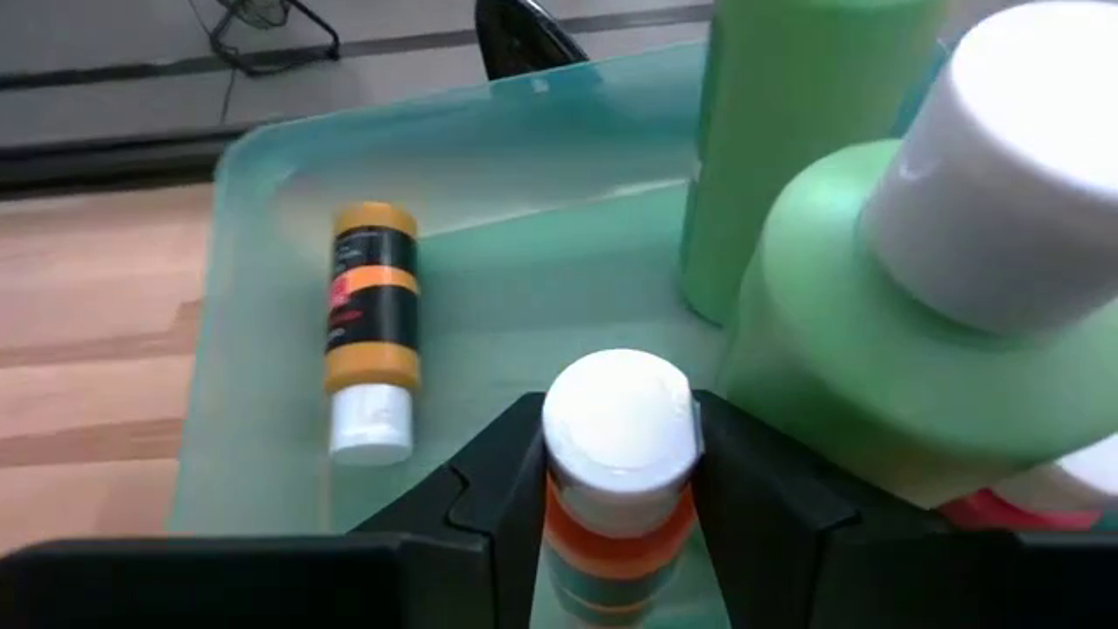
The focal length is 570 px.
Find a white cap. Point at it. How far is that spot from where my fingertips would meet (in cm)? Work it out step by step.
Where the fingertips would meet: at (625, 411), depth ≈ 10.9 cm
White cap: at (619, 404), depth ≈ 9.6 cm
Forward = object depth − fingertip depth = 9.6 − 10.9 = -1.3 cm
Right of the fingertips ≈ -0.2 cm
Down from the fingertips ≈ -0.3 cm
Straight-line distance = √(forward² + right² + down²) = √((-1.3)² + (-0.2)² + (-0.3)²) = 1.3 cm
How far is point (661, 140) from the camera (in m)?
0.260
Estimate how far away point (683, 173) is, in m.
0.263
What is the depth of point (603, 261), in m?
0.245
